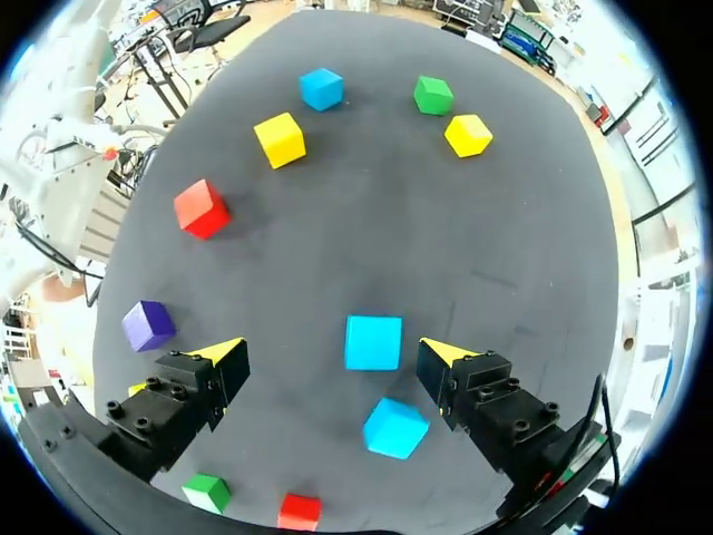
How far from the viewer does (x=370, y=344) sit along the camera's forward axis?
126 mm

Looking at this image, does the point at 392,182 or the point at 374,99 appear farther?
the point at 374,99

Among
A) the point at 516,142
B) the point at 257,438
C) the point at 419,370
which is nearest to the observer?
the point at 419,370

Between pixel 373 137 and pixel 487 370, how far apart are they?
194 mm

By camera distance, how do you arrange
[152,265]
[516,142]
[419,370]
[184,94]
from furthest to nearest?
[184,94] > [516,142] > [152,265] > [419,370]

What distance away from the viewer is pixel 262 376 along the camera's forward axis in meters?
0.146

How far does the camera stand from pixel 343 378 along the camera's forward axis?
0.147m

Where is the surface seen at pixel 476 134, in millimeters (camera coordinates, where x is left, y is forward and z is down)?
(-118, 160, -110)

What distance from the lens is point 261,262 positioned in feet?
0.537

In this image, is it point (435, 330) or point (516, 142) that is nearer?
point (435, 330)

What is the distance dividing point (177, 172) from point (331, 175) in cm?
15.8

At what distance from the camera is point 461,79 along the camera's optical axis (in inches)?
8.46

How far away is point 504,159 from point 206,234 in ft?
0.950

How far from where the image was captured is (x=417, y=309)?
157 mm

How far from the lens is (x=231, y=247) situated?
16.6 centimetres

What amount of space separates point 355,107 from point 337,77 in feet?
0.123

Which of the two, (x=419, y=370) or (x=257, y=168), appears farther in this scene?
(x=257, y=168)

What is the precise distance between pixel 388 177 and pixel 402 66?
0.188m

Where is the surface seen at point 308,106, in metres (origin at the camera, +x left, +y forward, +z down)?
(0.033, 0.197, -0.153)

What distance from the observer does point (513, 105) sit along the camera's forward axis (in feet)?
0.687

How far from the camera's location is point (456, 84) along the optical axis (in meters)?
0.212

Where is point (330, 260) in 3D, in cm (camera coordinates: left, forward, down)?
(0.8, 16.4, 0.0)

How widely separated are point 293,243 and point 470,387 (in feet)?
0.465
